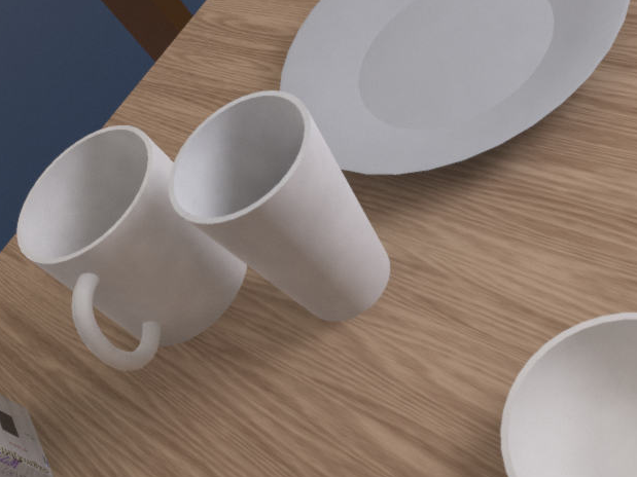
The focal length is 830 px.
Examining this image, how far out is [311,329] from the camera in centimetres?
44.0

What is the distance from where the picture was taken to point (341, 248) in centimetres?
39.0

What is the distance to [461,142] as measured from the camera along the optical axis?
0.443 meters

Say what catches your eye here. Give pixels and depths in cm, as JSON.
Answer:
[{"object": "cup", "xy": [290, 221], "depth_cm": 36.0}, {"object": "mug", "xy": [136, 256], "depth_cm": 42.6}]

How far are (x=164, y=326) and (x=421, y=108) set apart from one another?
0.195 metres

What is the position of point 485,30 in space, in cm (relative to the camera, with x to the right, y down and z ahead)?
(10.0, -12.5, 49.9)

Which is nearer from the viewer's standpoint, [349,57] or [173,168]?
[173,168]

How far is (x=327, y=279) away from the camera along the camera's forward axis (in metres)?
0.398

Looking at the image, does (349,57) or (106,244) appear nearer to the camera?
(106,244)

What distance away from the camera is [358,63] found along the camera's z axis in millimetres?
538

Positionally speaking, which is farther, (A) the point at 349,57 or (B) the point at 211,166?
(A) the point at 349,57

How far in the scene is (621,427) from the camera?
13.06 inches

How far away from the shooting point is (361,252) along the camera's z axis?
40.5 cm

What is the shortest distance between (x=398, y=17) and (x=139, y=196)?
0.750 ft

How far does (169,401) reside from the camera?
46.0 cm

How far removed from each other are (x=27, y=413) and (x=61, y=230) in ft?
0.384

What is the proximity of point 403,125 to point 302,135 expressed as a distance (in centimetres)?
10.8

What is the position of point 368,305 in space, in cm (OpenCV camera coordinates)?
(2.6, 3.5, 42.8)
